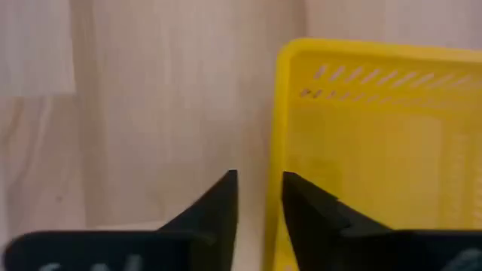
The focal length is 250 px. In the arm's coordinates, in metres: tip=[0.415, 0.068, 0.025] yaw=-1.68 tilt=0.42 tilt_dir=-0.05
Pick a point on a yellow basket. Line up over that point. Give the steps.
Yellow basket: at (377, 131)
Where the gripper would land: (258, 172)
Gap right in the image ≈ 0.067 m
Gap up in the image ≈ 0.023 m
Image right, in the arm's axes = (cos(yaw), sin(yaw)) = (cos(-1.68), sin(-1.68)) = (-0.109, -0.994)
Image up, in the arm's axes = (-sin(yaw), cos(yaw)) = (0.994, -0.109)
Move = gap right × image right + gap up × image up = 0.067 × (-0.109, -0.994) + 0.023 × (0.994, -0.109) = (0.016, -0.069) m
New position = tip + move = (0.415, 0.068) + (0.016, -0.069) = (0.431, -0.001) m
Length of the move = √(0.016² + (-0.069)²) = 0.071 m
Already lined up (within 0.02 m)? 0.071 ≥ 0.02, so no
